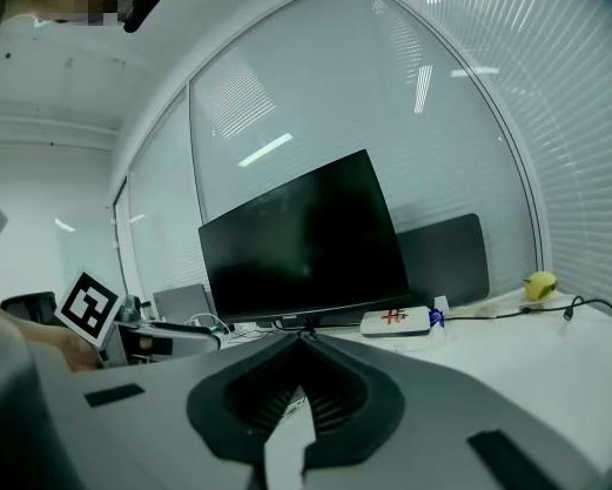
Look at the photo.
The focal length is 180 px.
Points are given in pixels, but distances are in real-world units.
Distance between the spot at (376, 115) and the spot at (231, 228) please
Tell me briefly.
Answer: 58.9 cm or so.
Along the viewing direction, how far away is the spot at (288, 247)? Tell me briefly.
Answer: Maybe 46.3 cm.
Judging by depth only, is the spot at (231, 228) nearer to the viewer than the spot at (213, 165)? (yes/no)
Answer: Yes.
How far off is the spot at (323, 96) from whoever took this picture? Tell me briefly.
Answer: Somewhere near 53.9 cm.
